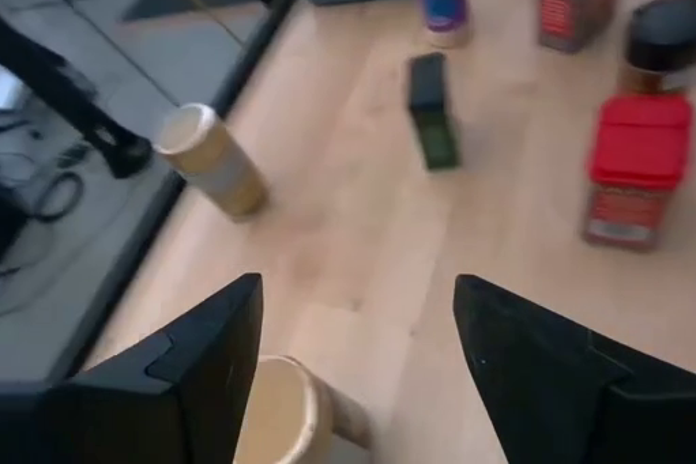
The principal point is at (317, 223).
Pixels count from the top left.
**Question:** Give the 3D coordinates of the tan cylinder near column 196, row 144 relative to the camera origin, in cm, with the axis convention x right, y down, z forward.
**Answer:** (-9.9, -6.5, 36.6)

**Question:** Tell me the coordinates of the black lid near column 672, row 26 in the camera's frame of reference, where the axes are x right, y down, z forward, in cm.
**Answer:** (20.7, -11.5, 25.4)

